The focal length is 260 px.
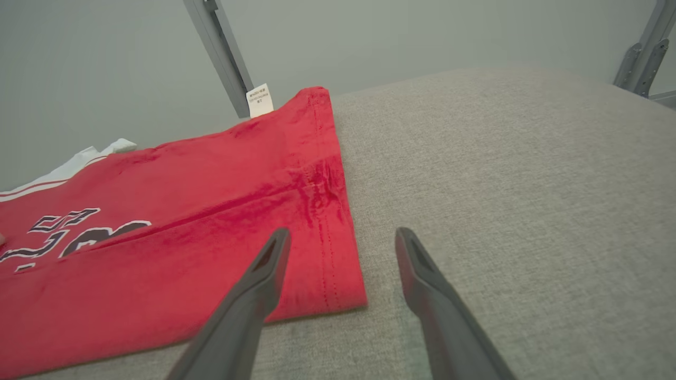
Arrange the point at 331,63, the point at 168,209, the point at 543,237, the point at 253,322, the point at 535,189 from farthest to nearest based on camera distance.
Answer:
the point at 331,63 > the point at 168,209 > the point at 535,189 > the point at 543,237 > the point at 253,322

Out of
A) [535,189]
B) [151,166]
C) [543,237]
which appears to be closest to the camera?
[543,237]

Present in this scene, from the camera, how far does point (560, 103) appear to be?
21.8 centimetres

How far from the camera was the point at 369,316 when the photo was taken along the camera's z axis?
114 mm

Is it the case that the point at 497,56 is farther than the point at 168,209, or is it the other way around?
the point at 497,56

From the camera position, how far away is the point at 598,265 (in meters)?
0.112

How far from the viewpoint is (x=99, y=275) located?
0.500 ft

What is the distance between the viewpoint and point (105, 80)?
22.06 inches

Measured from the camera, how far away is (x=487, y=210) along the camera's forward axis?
0.472ft

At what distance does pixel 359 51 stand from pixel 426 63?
0.162 metres

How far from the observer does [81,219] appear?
0.669 feet

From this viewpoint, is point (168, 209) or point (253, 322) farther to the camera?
point (168, 209)

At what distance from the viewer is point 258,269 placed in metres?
0.084

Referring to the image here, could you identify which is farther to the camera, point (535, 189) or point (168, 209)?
point (168, 209)

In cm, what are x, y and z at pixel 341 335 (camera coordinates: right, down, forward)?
(0.2, 5.3, 11.1)

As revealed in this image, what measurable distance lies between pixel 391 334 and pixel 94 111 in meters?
0.828

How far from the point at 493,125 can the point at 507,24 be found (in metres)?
0.557

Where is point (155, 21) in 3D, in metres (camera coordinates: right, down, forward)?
(-0.361, -0.380, 0.501)

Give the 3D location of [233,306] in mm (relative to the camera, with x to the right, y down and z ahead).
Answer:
(-28, 26, 70)

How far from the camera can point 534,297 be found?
108 millimetres

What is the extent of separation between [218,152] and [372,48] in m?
0.489

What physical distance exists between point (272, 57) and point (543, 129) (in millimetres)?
556

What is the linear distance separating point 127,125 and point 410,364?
810 mm
